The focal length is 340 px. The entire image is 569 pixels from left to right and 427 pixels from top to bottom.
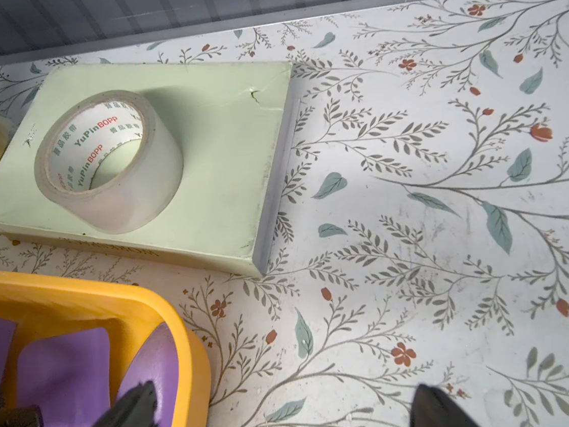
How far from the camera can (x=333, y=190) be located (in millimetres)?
293

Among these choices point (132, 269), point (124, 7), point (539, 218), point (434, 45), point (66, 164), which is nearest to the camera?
point (539, 218)

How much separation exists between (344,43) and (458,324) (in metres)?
0.28

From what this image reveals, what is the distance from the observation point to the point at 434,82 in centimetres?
31.9

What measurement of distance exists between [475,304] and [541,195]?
0.10 meters

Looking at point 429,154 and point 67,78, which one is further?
point 67,78

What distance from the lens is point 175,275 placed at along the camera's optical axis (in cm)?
29.0

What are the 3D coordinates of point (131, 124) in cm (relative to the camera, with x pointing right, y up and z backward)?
(-13.2, 7.2, -29.5)

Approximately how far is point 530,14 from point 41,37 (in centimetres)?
62.4

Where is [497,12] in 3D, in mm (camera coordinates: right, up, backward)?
(214, 187, -338)

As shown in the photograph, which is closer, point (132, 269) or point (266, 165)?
point (266, 165)

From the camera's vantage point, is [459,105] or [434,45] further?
[434,45]

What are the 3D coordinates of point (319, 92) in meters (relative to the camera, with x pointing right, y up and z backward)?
(0.035, 0.113, -0.341)

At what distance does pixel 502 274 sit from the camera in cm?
23.8

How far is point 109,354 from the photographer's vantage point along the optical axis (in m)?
0.25

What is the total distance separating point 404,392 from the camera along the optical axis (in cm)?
22.1

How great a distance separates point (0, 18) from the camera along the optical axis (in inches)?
18.84

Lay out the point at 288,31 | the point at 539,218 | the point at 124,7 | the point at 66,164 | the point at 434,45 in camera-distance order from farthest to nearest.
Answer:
the point at 124,7 → the point at 288,31 → the point at 434,45 → the point at 66,164 → the point at 539,218

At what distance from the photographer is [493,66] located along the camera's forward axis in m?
0.31

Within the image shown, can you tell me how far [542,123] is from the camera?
279 mm

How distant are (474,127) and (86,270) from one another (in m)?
0.36

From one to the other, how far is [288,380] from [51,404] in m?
0.17

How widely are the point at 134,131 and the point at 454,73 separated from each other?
29.8cm
